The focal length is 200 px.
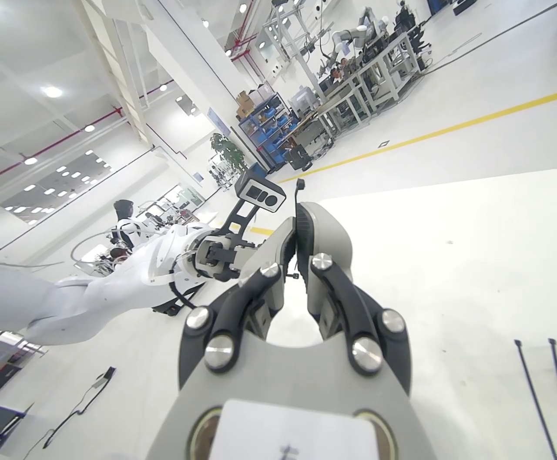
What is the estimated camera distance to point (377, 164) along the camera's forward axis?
221.9 centimetres

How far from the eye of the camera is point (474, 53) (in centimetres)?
272.6

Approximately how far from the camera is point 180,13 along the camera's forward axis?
12.785 ft

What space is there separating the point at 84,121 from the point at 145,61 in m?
2.576

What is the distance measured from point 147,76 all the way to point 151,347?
6.768 m

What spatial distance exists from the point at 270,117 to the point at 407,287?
4929 millimetres

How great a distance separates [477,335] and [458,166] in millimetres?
1632

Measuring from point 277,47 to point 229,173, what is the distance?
346.1cm

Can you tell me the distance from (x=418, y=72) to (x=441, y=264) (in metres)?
4.423

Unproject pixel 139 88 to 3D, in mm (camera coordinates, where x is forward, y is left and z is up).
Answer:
(5577, 4461, 3647)

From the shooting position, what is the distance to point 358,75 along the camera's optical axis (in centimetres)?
319.4

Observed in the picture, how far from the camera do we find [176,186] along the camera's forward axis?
21.418 ft

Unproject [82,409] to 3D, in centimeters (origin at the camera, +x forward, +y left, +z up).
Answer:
(217.7, 242.7, -221.4)

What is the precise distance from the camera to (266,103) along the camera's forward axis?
14.750ft

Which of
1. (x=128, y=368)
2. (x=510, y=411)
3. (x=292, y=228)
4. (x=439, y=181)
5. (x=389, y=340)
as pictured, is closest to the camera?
(x=389, y=340)

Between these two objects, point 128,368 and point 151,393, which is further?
point 128,368

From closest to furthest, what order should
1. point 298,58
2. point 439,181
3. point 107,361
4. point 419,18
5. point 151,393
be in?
point 439,181 → point 151,393 → point 107,361 → point 298,58 → point 419,18

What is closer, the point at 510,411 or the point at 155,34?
the point at 510,411

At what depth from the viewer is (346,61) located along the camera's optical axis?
323.8 centimetres

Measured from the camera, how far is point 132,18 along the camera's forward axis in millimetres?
3442

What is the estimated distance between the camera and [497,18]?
9.883ft

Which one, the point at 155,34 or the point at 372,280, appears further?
the point at 155,34

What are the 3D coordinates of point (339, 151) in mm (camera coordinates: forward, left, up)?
(3333, -757, 1100)
